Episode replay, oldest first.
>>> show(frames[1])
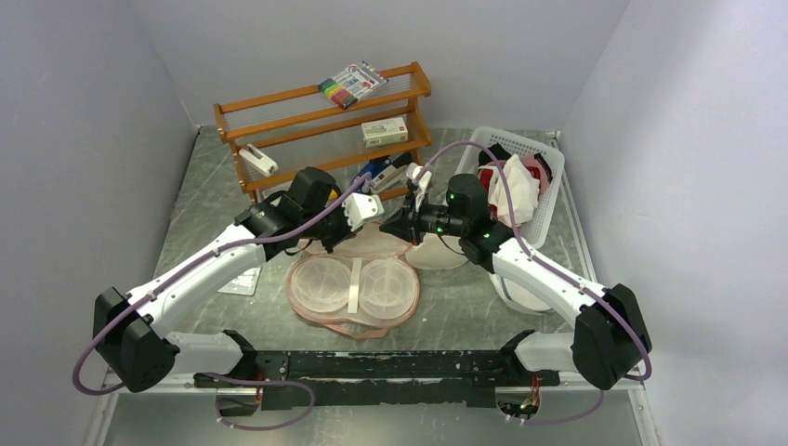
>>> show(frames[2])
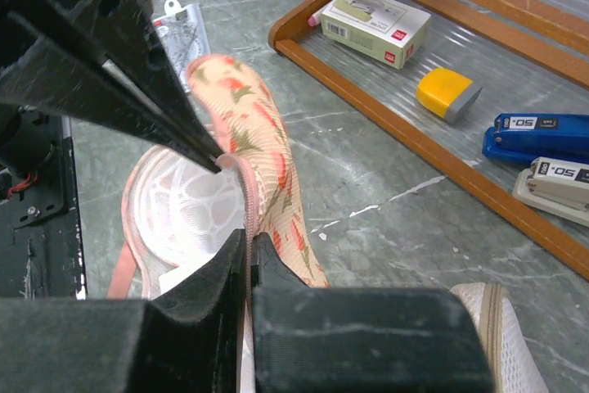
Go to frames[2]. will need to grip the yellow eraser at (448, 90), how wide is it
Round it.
6 cm
